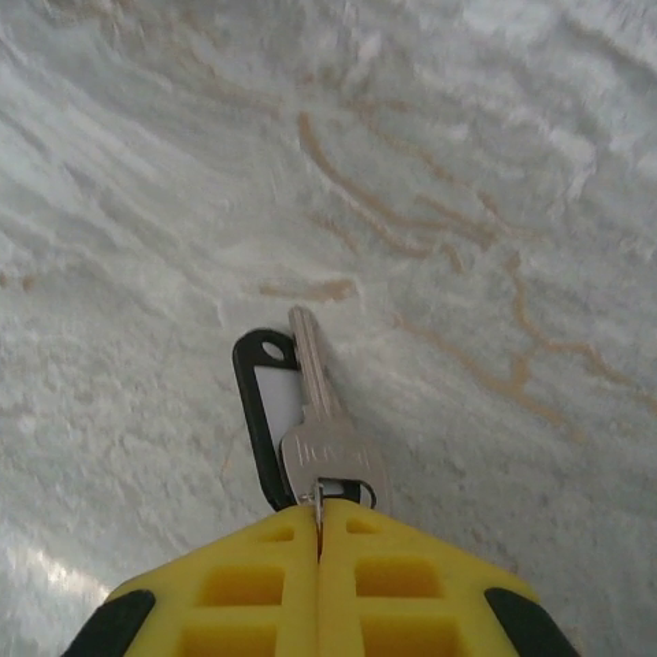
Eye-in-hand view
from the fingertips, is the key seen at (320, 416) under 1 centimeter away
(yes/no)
No.
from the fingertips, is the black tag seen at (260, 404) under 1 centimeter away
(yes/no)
No.
